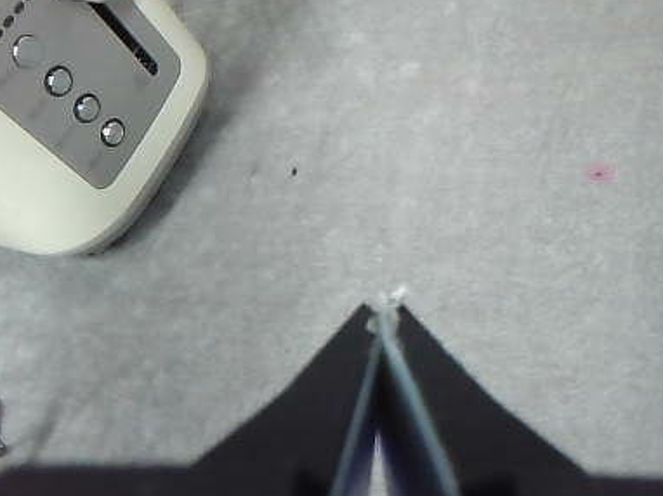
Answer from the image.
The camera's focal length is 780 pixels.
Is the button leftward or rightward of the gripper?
left
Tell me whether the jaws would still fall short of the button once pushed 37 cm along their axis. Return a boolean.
False
